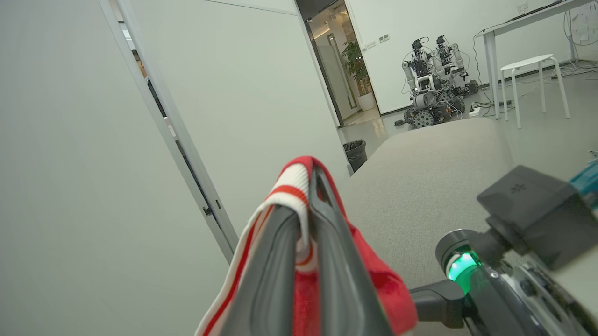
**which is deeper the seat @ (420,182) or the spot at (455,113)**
spot at (455,113)

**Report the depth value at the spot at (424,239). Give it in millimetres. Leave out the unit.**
453

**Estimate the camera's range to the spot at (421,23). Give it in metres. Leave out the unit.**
3.153

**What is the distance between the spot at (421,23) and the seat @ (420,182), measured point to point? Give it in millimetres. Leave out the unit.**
3483

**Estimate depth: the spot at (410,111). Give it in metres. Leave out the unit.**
2.649

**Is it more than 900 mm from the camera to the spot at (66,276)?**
No

